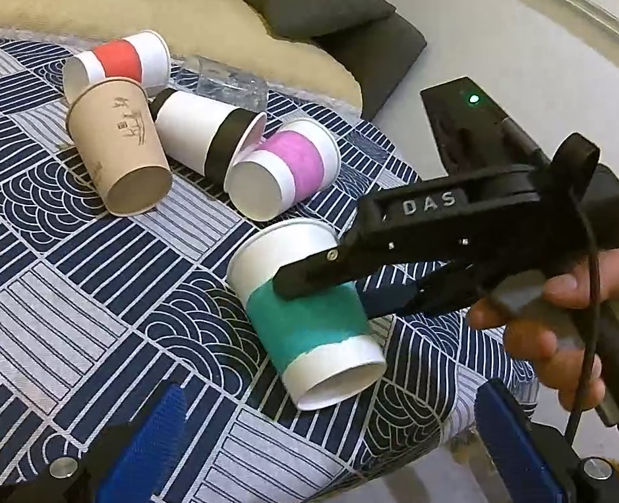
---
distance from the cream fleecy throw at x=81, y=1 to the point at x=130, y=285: 28.7 in
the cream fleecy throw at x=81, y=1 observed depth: 23.7 in
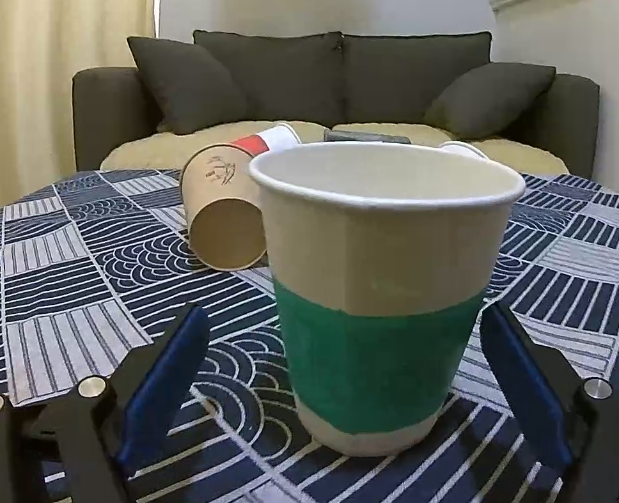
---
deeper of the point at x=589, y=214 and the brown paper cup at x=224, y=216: The point at x=589, y=214
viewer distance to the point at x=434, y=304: 3.4 in
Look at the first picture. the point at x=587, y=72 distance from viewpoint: 25.1 in
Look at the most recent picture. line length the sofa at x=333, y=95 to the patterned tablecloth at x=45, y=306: 47.9 in
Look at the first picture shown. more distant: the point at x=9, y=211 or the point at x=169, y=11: The point at x=169, y=11
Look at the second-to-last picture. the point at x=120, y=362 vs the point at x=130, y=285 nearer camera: The point at x=120, y=362
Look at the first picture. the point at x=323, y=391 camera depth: 8.6 in
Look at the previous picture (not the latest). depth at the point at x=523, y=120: 30.3 in
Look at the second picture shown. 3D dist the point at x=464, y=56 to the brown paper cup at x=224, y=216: 48.7 in
